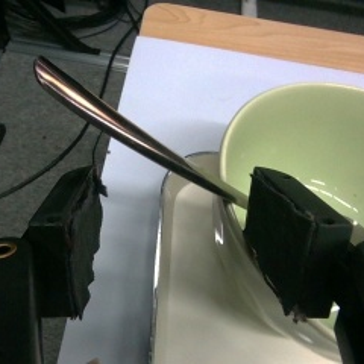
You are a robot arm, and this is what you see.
What depth would a depth sensor at the camera report for the spot at pixel [10, 117]? Give it in centimetres.
roughly 92.1 centimetres
For the bowl at [355, 144] and the spot at pixel [343, 40], whose distance to the camera is larger?
the spot at pixel [343, 40]
What's the depth to the spot at pixel [353, 170]? Give it in centimetres.
roughly 18.2 centimetres
